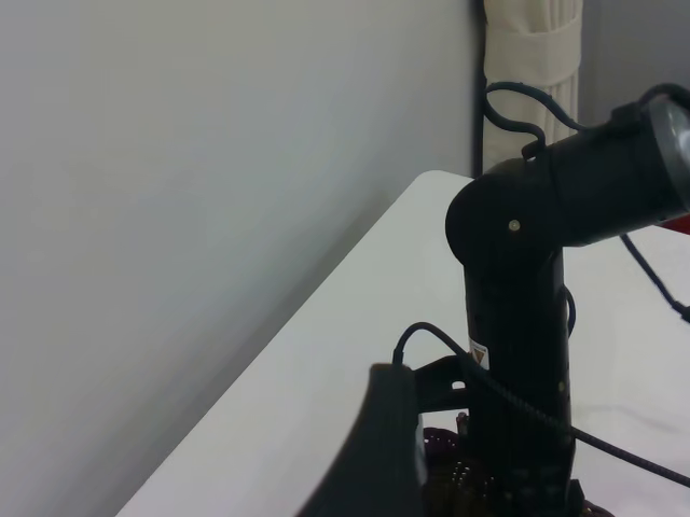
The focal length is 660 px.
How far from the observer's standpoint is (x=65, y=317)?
66.7 centimetres

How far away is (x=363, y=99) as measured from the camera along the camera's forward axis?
1.03 meters

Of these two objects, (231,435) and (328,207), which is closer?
(231,435)

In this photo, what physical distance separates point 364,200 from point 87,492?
2.000ft

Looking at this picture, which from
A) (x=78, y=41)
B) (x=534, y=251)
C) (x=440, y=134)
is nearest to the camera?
(x=534, y=251)

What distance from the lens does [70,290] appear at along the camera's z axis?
66.5 centimetres

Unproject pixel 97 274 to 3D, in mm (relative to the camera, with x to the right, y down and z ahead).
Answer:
(-263, 8, 687)

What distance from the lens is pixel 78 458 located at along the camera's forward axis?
2.397ft

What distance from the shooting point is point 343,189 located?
3.442 ft

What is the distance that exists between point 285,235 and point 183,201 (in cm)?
21.4

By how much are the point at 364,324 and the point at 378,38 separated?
46.5cm

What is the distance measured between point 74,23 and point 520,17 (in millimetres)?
888

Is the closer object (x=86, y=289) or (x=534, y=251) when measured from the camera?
(x=534, y=251)

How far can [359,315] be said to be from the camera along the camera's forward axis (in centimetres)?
82.9

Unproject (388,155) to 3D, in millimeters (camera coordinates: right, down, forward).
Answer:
(63, -193, 1148)

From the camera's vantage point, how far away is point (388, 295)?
0.84 metres

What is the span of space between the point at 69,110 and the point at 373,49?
1.735ft

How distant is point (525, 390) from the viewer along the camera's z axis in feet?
1.39

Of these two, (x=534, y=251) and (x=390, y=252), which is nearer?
(x=534, y=251)

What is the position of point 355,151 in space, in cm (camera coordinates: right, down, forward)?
(0.5, -18.3, 105.0)

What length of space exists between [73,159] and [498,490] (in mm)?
474

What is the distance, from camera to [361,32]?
0.97 metres

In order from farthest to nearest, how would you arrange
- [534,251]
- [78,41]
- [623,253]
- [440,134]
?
[440,134] > [623,253] > [78,41] > [534,251]
